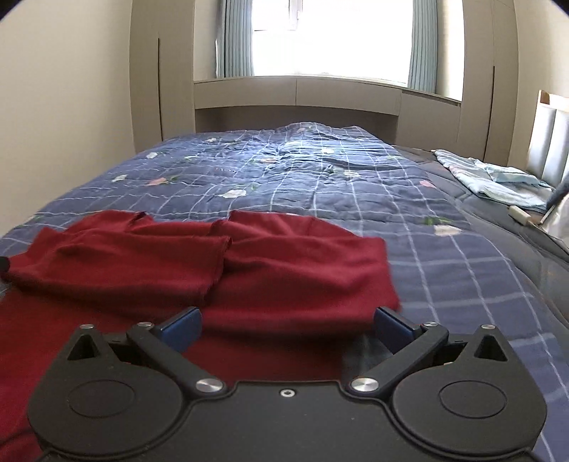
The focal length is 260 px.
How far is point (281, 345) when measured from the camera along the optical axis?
181 mm

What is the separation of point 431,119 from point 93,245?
189.9cm

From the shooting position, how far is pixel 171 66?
1.41 m

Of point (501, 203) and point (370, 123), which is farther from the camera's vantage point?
point (370, 123)

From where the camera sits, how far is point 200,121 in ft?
5.54

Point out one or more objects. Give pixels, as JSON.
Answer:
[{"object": "bright window", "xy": [330, 36]}]

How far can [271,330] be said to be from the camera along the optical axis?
0.18 m

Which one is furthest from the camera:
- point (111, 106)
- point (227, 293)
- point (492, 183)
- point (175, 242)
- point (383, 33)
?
point (383, 33)

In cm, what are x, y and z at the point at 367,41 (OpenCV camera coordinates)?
(66.5, -169.5, 167.0)

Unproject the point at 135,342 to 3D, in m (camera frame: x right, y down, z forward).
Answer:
(-0.051, 0.033, 0.073)

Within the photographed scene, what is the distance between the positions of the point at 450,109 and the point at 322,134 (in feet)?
3.83

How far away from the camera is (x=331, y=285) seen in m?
0.20

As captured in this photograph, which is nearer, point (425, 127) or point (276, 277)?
point (276, 277)

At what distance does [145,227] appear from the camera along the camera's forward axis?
0.32 m

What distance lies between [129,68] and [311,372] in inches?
87.08

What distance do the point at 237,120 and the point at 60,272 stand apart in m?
1.87

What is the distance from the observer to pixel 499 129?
1.38 m

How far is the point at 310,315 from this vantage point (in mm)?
178
